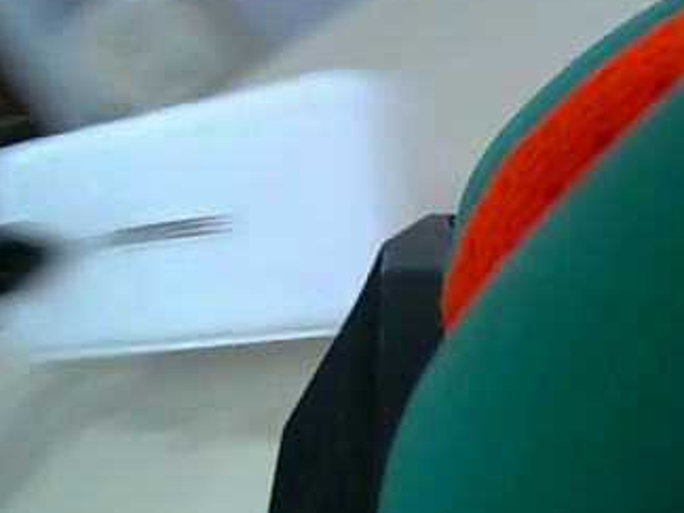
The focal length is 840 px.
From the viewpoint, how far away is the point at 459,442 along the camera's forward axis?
63 mm

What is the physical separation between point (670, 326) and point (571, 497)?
0.54 inches

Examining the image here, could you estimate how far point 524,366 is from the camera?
0.200ft

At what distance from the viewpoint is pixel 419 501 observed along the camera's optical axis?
0.063 meters

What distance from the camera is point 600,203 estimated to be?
62mm

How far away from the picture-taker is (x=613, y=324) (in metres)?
0.058

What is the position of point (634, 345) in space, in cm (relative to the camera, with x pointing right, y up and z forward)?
(2.0, -0.6, 5.7)

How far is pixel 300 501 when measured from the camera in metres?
0.071

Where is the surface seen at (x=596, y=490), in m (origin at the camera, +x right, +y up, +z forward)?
(0.018, -0.016, 0.058)

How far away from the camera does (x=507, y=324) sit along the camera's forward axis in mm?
63

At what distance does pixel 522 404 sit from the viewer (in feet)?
0.198

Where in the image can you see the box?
[203,214]
